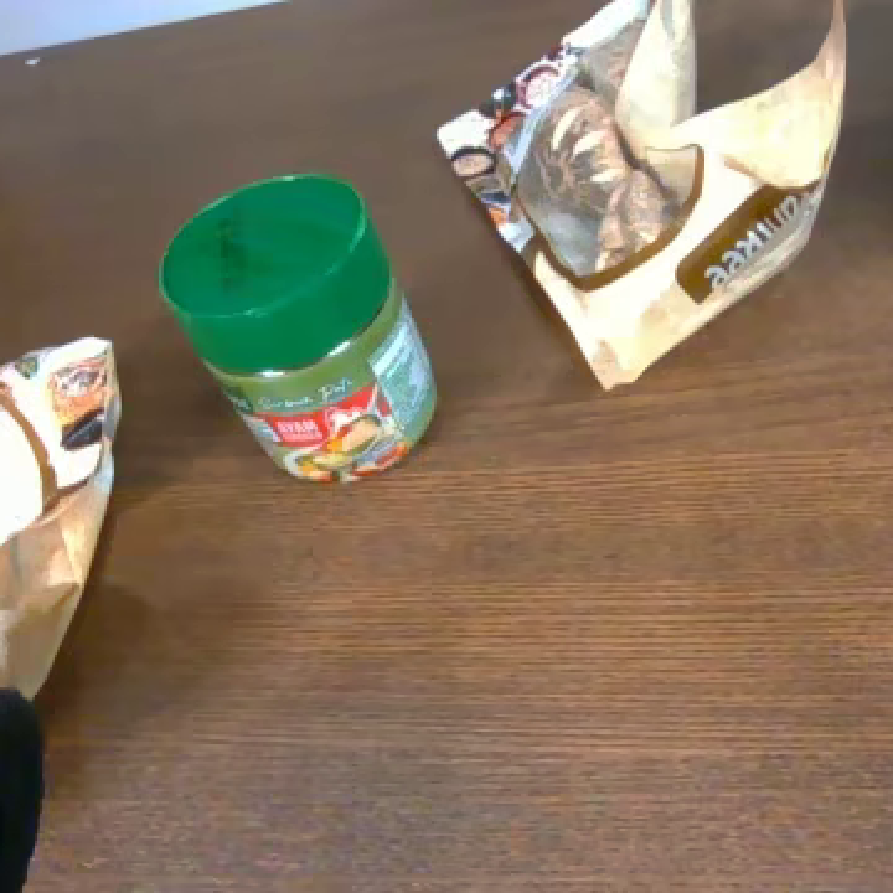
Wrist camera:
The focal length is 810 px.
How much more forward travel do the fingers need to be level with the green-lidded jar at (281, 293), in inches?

It's 5.8 in.

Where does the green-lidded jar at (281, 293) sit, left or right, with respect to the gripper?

Left.

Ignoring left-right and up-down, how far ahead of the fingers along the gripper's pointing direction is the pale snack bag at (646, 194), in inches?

Around 9.4 in forward.

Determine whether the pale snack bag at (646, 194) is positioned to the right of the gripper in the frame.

yes

